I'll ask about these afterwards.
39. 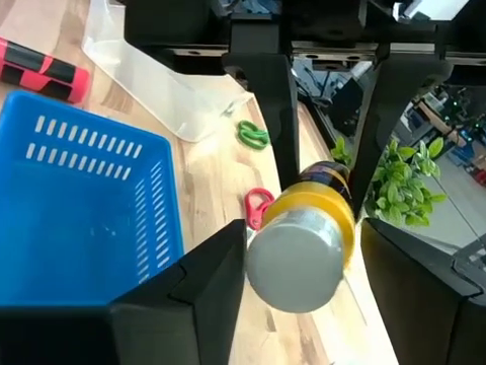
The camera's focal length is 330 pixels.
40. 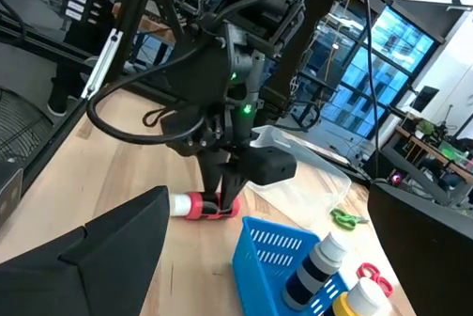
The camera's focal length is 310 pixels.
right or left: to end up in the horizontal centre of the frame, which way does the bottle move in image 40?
Left.
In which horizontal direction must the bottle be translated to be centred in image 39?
Right.
